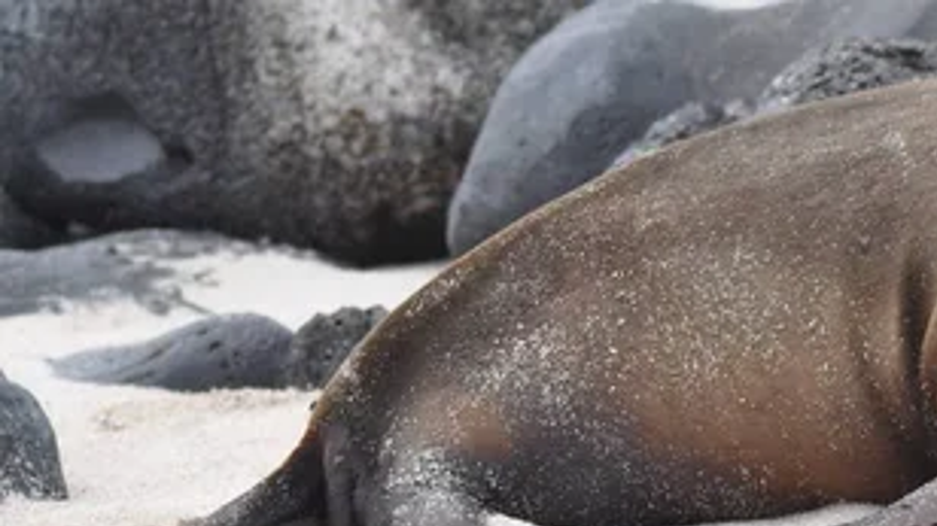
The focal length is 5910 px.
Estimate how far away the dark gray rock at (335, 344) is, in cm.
1534.4
